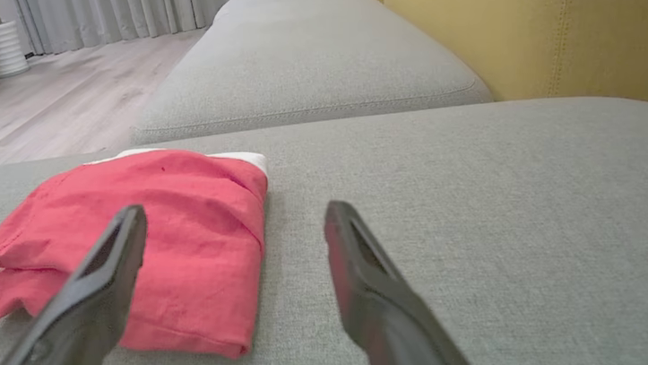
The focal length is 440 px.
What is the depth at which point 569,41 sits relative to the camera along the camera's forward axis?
1.969 ft

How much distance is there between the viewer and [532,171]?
0.350 metres

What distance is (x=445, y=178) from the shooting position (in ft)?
1.127

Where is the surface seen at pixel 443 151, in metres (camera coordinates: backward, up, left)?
(-0.386, 0.026, -0.094)

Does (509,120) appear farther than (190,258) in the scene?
Yes

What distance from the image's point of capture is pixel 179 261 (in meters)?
0.224

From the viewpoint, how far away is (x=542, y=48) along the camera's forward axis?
24.65 inches

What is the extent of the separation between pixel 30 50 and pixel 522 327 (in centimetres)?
447.0

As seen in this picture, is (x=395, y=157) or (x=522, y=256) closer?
(x=522, y=256)

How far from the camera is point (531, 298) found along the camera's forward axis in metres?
0.242

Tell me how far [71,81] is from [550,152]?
279.1 centimetres

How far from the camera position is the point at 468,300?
9.45 inches

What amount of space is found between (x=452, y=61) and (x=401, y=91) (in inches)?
5.21

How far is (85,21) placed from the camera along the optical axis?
3506mm

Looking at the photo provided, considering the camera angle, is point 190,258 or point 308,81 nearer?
point 190,258

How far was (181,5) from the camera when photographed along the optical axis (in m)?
3.546

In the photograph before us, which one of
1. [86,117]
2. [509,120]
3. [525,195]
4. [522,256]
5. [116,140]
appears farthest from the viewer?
[86,117]

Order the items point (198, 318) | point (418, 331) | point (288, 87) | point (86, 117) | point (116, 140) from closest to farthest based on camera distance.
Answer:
point (418, 331) < point (198, 318) < point (288, 87) < point (116, 140) < point (86, 117)

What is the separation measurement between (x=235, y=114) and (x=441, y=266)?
45.0 cm

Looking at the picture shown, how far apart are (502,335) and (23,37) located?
4.480 m

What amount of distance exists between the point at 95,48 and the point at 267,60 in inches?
130.14

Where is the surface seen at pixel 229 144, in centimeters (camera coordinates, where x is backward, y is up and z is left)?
(-43.8, 3.8, 9.5)

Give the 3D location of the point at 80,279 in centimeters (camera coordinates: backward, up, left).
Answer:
(-7.7, -1.9, 4.6)
